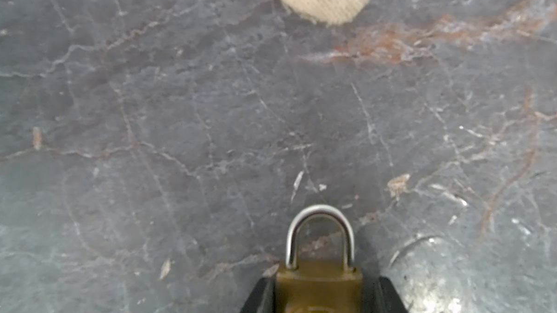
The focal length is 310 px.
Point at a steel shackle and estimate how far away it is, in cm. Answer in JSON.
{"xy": [314, 211], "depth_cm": 9.6}
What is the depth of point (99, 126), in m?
0.094
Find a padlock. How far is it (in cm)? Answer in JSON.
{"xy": [317, 285], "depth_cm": 8.8}
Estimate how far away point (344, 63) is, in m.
0.094
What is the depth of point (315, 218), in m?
0.096
